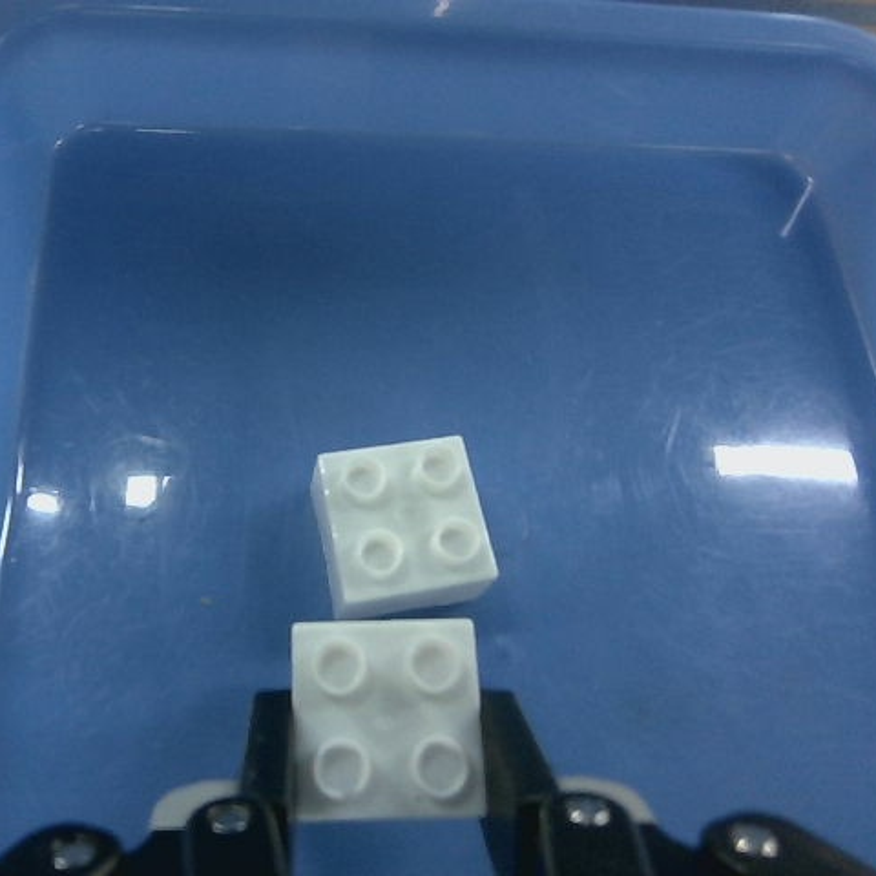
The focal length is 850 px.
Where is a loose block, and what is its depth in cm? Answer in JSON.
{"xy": [404, 522], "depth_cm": 17.3}
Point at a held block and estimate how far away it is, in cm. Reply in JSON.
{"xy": [389, 718], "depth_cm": 14.4}
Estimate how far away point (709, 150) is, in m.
0.249
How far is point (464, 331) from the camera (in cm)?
21.7
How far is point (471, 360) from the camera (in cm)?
21.4
